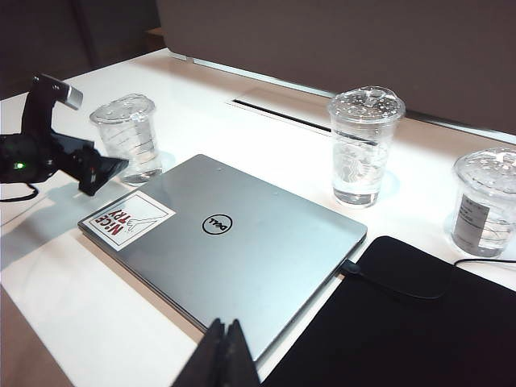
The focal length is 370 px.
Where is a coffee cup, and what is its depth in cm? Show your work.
Position in the image: (127, 137)
Endpoints: (116, 100), (153, 174)
Size in pixels = √((153 − 116)² + (174 − 100)²) = 83 px
Actual size ≈ 12.6 cm
Distance from the camera = focal length × actual size / size in pixels = 370 × 12.6 / 83 = 56.2 cm
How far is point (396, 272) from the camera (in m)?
0.42
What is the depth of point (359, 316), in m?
0.38
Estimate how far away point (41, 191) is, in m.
0.60
